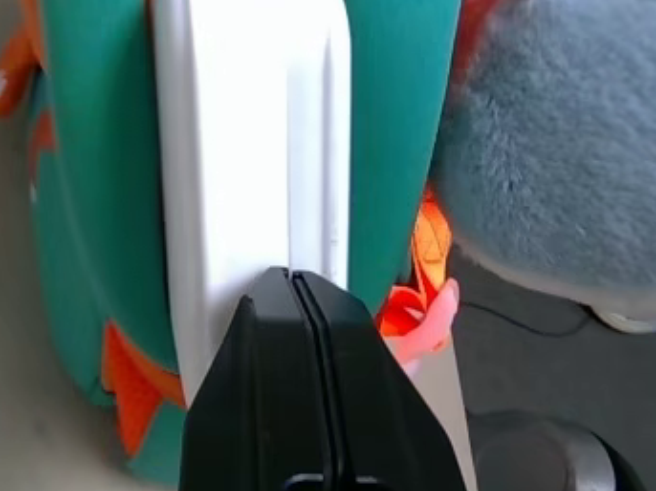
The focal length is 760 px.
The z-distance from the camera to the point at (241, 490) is 8.1 centimetres.
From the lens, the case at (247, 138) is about 12.7 centimetres away.
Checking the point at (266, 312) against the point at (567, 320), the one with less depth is the point at (266, 312).
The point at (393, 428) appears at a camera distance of 9.2 centimetres.
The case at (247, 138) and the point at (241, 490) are 6.5 centimetres apart.
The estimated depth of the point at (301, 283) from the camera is 12.1 centimetres.
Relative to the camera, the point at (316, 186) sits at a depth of 12.8 centimetres.
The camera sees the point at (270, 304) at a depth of 11.2 centimetres.
